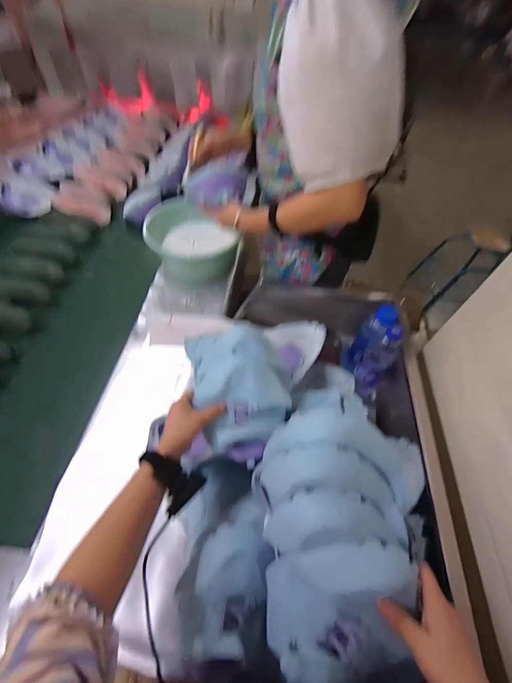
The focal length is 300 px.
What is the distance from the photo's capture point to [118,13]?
139.0 centimetres

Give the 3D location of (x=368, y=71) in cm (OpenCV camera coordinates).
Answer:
(15.9, -38.3, 41.8)

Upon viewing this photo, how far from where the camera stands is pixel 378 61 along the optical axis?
419mm

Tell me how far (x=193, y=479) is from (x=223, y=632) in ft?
0.65

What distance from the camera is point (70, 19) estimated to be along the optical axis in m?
1.41

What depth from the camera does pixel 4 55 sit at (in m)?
1.46

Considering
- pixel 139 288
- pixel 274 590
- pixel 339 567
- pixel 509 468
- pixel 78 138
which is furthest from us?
pixel 78 138

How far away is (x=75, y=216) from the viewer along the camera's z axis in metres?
1.09

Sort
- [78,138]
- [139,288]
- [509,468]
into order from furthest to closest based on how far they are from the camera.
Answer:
[78,138]
[139,288]
[509,468]

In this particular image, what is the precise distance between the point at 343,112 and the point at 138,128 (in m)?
1.50

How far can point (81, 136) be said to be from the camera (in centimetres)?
141.6

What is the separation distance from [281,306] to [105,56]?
1778 mm

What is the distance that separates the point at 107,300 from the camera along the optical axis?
103.1 cm

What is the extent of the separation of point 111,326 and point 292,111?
0.86 m

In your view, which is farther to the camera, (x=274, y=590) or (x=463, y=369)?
(x=463, y=369)

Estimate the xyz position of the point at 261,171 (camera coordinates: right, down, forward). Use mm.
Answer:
(14, -399, 694)

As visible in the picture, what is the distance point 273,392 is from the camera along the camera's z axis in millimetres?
500

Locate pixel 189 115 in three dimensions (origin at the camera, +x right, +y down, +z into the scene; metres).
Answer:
(-0.388, -1.324, 1.732)

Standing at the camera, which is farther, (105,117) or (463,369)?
(105,117)

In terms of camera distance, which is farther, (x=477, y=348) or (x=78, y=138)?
(x=78, y=138)

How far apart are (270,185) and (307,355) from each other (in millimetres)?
402

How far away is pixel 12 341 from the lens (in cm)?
76.5

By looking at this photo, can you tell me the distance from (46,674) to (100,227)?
1132 millimetres
